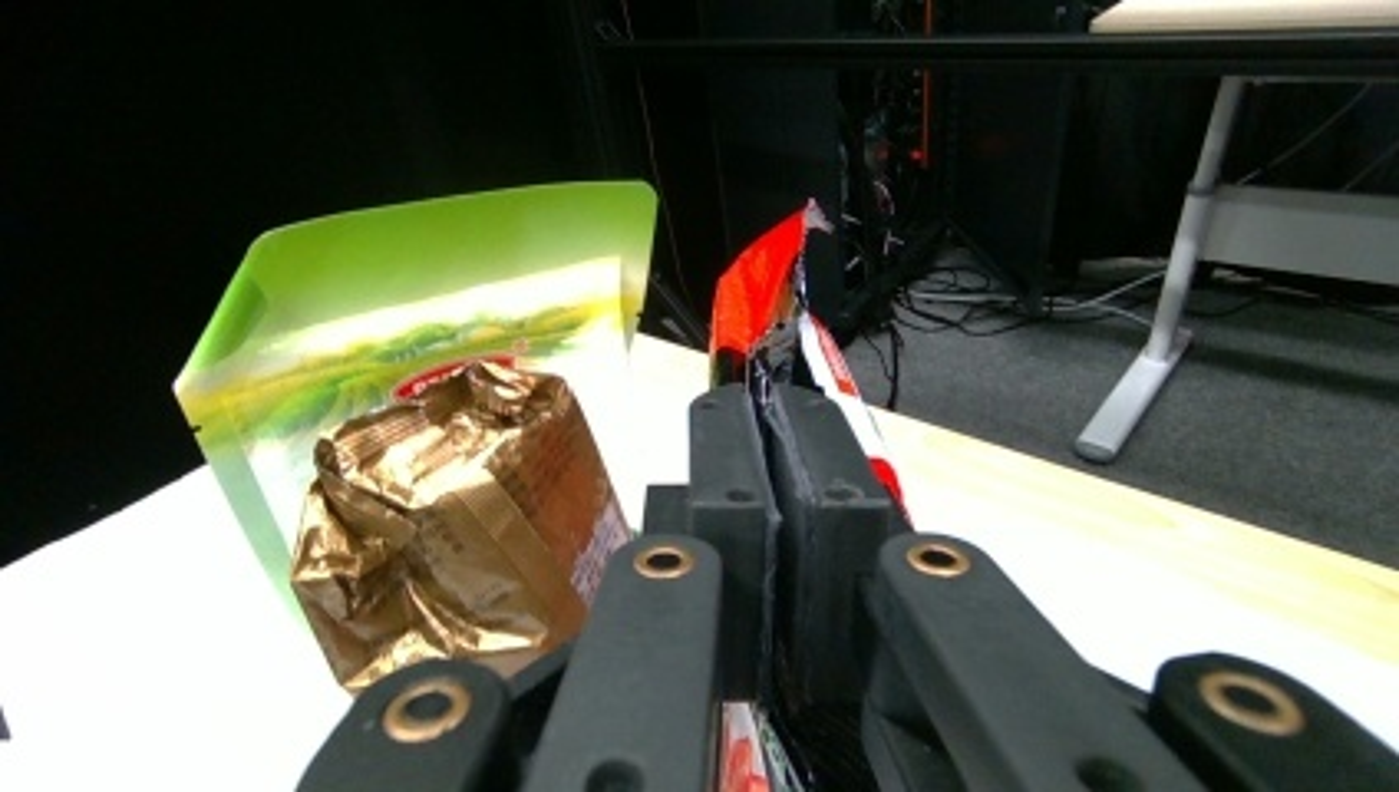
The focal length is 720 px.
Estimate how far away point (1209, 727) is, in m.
0.05
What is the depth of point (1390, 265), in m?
1.23
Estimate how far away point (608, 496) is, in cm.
20.2
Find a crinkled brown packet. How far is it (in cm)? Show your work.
Position in the image: (463, 529)
Edge pixels: (301, 606), (601, 468)
Apparent span = √((601 − 301)² + (606 − 468)²) = 330 px
Real span ≈ 7.7 cm
Distance = focal length × real span / apparent span = 720 × 7.7 / 330 = 16.8 cm
